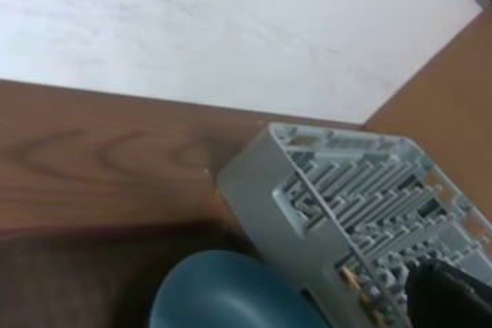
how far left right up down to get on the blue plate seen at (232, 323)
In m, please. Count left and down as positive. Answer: (-0.029, 0.269)
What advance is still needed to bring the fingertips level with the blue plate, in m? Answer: 0.215
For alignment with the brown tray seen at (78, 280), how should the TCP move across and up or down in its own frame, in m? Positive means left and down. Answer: (0.098, 0.200)
